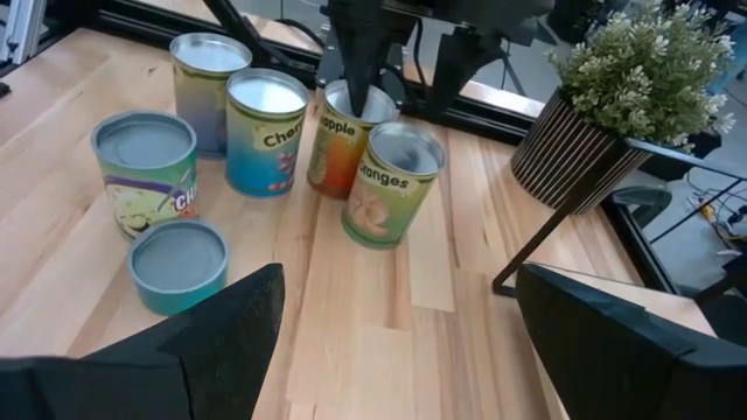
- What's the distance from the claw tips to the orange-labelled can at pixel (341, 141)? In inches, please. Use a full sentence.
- The distance separating the orange-labelled can at pixel (341, 141) from the fingertips is 9.9 in.
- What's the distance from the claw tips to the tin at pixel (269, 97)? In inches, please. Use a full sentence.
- The distance separating the tin at pixel (269, 97) from the fingertips is 10.1 in.
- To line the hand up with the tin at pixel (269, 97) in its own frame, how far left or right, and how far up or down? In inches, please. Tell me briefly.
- It's 3.8 in to the left and 1.4 in up.
